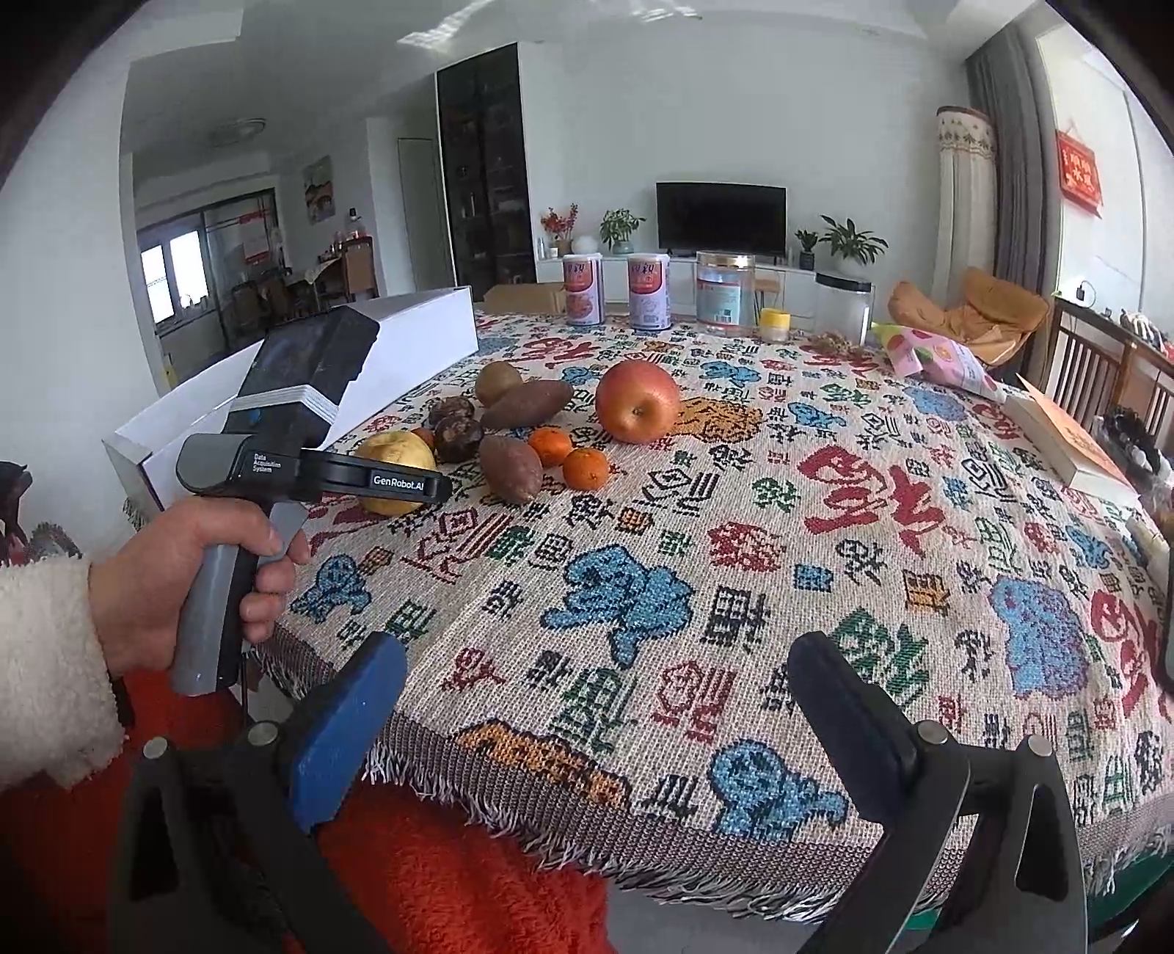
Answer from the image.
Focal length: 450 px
Operator: Based on the image, is the red apple less than 100 millimeters across?
A) Yes
B) No
Robot: A
Operator: If the robot picked up the red apple, would it need to carry it left or right to reach the long white box at (425, 329)?
A) right
B) left
Robot: B
Operator: Judging by depth from the camera, is the red apple farther or closer than the long white box at (425, 329)?
A) farther
B) closer
Robot: B
